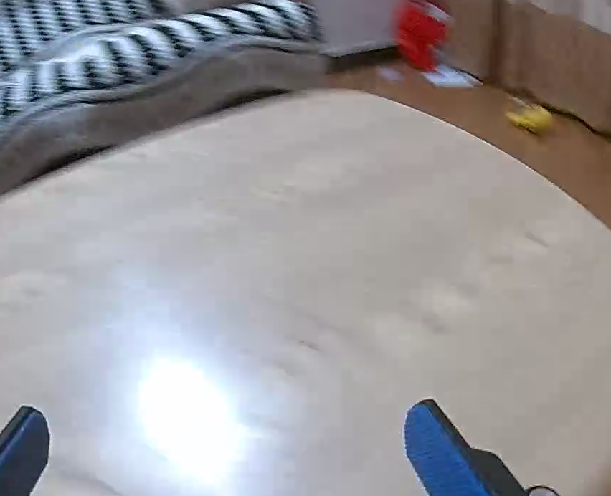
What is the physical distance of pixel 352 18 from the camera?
6.022 ft

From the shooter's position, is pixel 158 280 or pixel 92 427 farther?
pixel 158 280

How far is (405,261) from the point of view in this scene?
1.000ft

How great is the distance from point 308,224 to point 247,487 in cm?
20.7

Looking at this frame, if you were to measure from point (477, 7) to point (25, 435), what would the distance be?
6.918 feet

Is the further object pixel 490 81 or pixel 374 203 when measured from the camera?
pixel 490 81

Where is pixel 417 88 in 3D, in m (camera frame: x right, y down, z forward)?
(0.502, -0.693, 1.794)

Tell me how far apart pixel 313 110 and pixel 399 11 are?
1.794 meters

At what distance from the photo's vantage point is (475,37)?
1.739 metres

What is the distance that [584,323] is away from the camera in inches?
9.77

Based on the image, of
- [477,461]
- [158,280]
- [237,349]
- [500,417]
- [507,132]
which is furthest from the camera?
[507,132]

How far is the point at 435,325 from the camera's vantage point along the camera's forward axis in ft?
0.848

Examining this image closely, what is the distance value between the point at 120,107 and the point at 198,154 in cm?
44.9

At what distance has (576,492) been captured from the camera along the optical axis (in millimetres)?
167

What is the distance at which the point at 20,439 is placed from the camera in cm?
7.8

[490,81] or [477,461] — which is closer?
[477,461]

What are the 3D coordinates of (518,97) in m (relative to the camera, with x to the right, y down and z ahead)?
(0.963, -0.672, 1.718)

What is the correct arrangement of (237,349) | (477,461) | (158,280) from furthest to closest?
(158,280), (237,349), (477,461)

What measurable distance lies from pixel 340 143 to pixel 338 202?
0.354 feet

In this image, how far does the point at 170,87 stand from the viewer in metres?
0.828

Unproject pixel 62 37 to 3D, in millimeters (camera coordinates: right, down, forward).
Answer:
(-680, -648, 1051)

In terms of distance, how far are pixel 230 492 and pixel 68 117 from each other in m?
0.789

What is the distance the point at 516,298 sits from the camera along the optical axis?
270 mm
